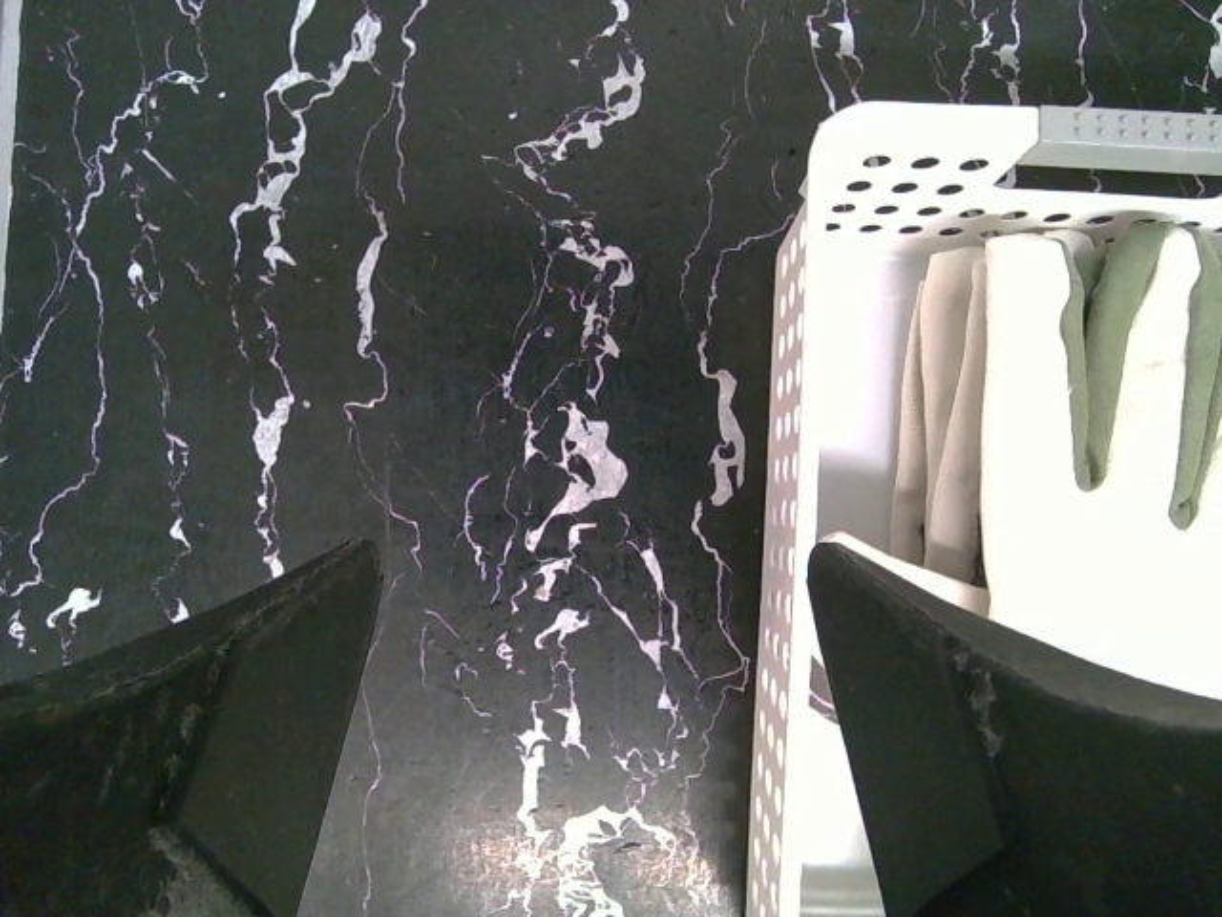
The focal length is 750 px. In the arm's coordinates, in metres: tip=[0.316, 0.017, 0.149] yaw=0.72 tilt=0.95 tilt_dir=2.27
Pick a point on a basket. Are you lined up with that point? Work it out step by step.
Basket: at (905, 180)
Spot straight below the gripper: (587, 544)
Error right in the picture ~ 0.099 m
Error up in the picture ~ 0.115 m
Picture right, in the arm's axes = (cos(yaw), sin(yaw)) = (cos(0.72), sin(0.72)) = (0.752, 0.659)
Picture up, in the arm's axes = (-sin(yaw), cos(yaw)) = (-0.659, 0.752)
Move = error right * picture right + error up * picture up = 0.099 * (0.752, 0.659) + 0.115 * (-0.659, 0.752) = (-0.001, 0.152) m
Goal = tip + move = (0.316, 0.017) + (-0.001, 0.152) = (0.315, 0.169) m
Distance to move = sqrt((-0.001)**2 + 0.152**2) = 0.152 m
Lined up (within 0.02 m)? 0.152 >= 0.02, so no
